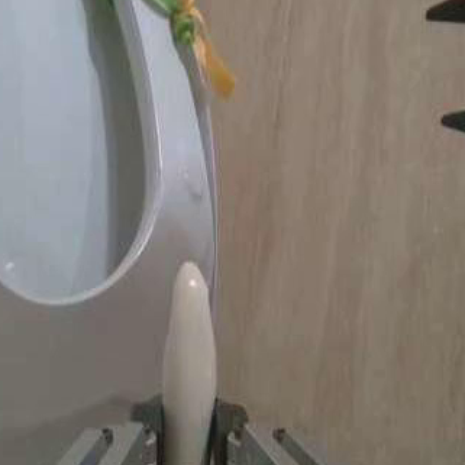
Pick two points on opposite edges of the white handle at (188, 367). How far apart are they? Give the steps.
Actual size ~ 2.1 cm
Edge pixels: (164, 367), (216, 367)
Apparent size = 216 - 164 = 52 px
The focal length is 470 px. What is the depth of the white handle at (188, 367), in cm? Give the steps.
Depth = focal length * actual size / apparent size = 470 * 2.1 / 52 = 19.0 cm
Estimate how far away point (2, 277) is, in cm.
28.9
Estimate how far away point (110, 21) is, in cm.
45.6
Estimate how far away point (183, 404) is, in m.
0.179
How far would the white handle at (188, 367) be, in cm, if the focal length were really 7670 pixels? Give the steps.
Depth = focal length * actual size / apparent size = 7670 * 2.1 / 52 = 309.8 cm
